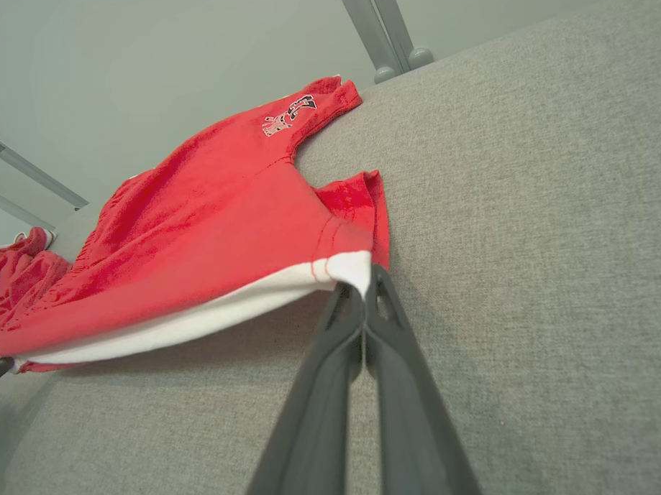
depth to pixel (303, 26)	51.5 centimetres
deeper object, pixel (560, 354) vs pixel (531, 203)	pixel (531, 203)
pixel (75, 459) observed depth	21.1 centimetres
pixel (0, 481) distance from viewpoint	24.6 centimetres
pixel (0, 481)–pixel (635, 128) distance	43.7 centimetres
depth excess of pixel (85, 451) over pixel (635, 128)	6.7 centimetres
